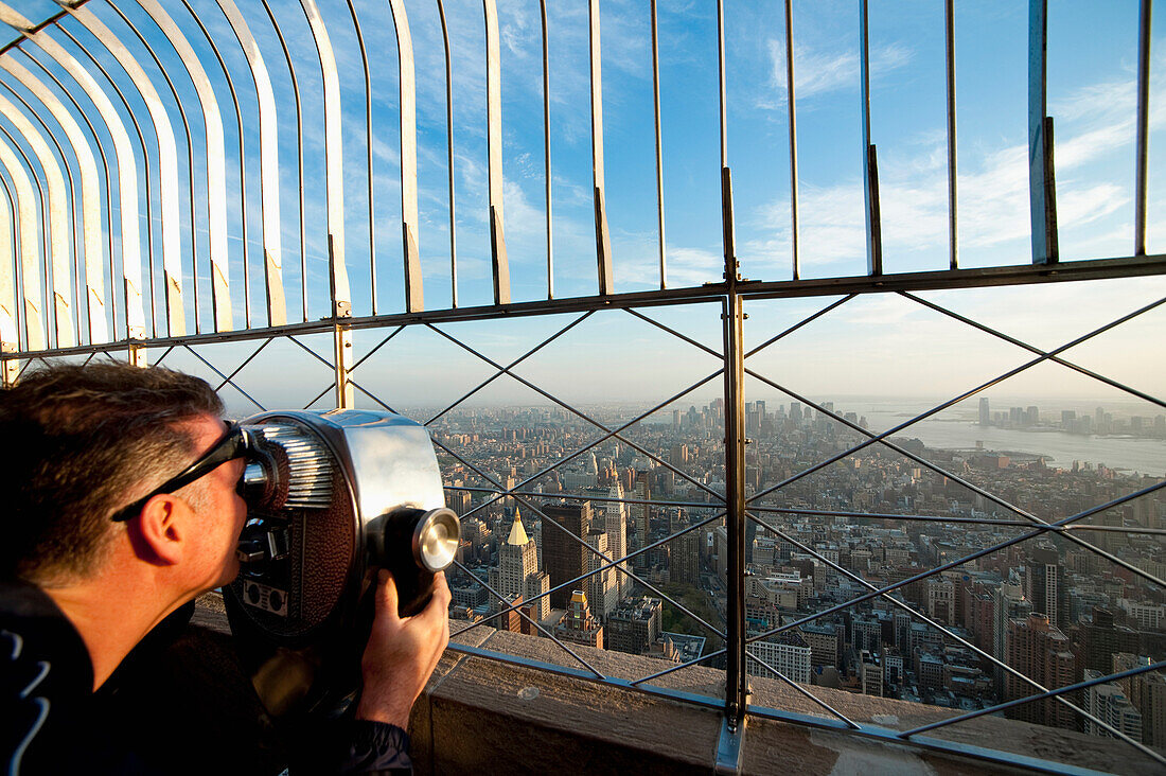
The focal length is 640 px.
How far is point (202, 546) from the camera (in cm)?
49.6
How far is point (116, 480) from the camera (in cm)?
45.8
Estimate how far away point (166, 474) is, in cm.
47.4
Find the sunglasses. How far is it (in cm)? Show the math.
Position in the image: (199, 468)
Edge pixels: (113, 521), (254, 431)
Size in the image = sqrt((254 - 113)^2 + (521 - 431)^2) = 167 px
Physical size ≈ 13.0 cm
Distance from the camera = focal length * physical size / size in the image = 640 * 13.0 / 167 = 49.8 cm
